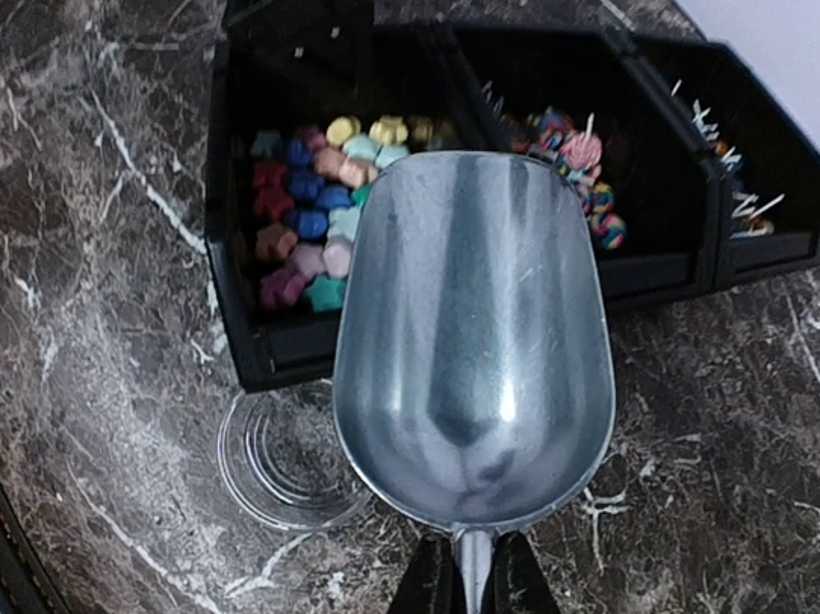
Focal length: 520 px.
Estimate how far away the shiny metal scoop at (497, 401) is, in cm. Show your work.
Physical size ~ 5.8 cm
Endpoints: (335, 401), (613, 401)
Size in pixels = 613 - 335 = 278 px
Distance from the camera = focal length * physical size / size in pixels = 520 * 5.8 / 278 = 10.8 cm
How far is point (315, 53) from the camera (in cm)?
25.1
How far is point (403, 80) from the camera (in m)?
0.289
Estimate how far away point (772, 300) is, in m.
0.388
